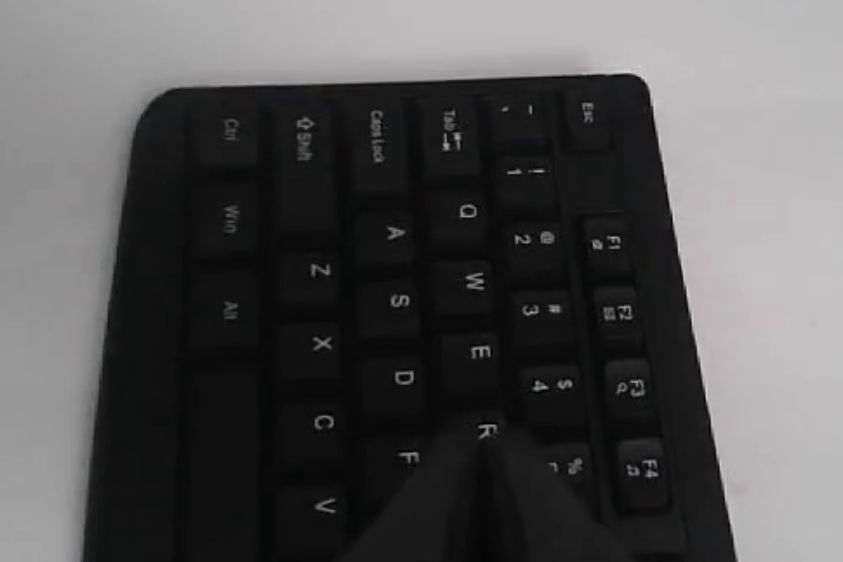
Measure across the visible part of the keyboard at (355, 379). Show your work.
Actual span ≈ 14.1 cm
Opposite edges: (97, 422), (688, 324)
Apparent span = √((688 - 97)² + (422 - 324)²) = 599 px
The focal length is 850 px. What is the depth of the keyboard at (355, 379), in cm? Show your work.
Distance = focal length × actual span / apparent span = 850 × 14.1 / 599 = 20.0 cm
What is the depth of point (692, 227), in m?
0.238
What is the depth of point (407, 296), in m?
0.204
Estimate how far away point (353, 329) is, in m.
0.202
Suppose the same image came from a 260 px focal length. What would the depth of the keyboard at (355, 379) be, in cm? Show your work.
Distance = focal length × actual span / apparent span = 260 × 14.1 / 599 = 6.1 cm
